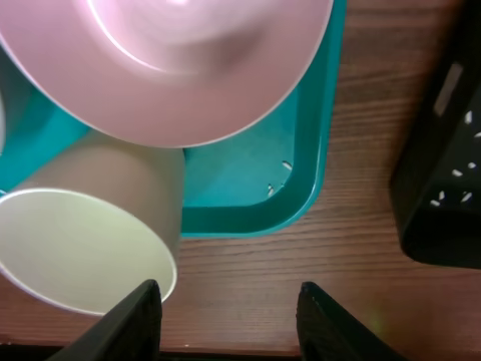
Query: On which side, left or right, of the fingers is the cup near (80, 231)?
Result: Left
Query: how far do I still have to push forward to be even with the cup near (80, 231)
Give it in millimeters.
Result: 62 millimeters
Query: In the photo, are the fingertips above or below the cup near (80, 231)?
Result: Below
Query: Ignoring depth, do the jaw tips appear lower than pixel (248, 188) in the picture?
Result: Yes
